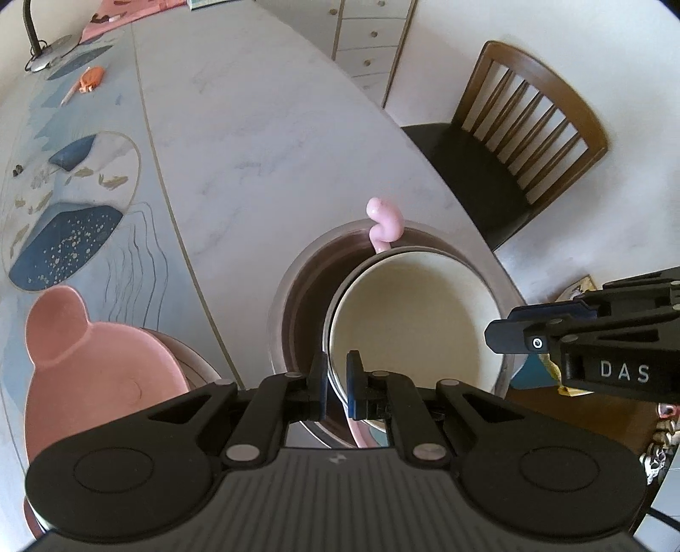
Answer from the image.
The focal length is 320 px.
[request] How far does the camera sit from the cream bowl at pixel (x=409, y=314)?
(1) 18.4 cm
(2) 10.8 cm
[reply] 1
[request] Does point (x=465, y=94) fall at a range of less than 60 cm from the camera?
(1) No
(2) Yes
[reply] 1
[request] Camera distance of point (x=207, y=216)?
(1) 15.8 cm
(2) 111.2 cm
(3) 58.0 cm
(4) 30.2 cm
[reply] 4
